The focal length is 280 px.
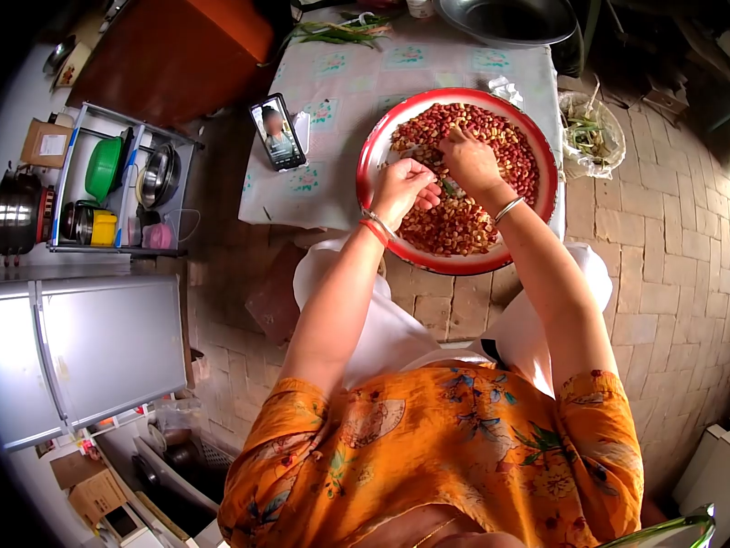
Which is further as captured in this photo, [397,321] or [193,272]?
[193,272]

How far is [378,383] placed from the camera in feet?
1.027

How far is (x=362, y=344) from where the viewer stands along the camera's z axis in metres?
0.443

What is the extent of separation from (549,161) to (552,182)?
0.038 m

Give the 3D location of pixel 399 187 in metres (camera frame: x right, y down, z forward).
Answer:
(0.046, -0.119, 0.372)

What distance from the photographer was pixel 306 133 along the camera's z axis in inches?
21.78

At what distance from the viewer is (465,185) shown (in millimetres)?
389

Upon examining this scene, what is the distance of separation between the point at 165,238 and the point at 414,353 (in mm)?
1387

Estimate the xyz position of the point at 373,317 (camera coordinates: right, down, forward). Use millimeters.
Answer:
(14, 73, 463)

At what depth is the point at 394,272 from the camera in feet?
3.042

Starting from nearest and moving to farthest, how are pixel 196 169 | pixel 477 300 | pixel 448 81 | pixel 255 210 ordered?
pixel 448 81, pixel 255 210, pixel 477 300, pixel 196 169

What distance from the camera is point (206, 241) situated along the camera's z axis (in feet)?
4.164

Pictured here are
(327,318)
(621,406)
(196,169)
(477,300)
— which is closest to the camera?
(621,406)

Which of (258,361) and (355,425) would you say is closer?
(355,425)

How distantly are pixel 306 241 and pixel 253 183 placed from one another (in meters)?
0.417

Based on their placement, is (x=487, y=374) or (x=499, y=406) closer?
(x=499, y=406)

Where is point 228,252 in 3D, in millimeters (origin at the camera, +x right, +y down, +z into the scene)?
(-646, -99, 1212)

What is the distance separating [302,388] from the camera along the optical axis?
311 millimetres

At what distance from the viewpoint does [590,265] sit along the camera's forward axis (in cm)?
30.8

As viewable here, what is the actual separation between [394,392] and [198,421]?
5.232 feet

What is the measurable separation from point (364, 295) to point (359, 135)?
0.338 meters

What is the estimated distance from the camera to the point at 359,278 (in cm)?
38.0

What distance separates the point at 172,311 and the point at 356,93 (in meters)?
1.063
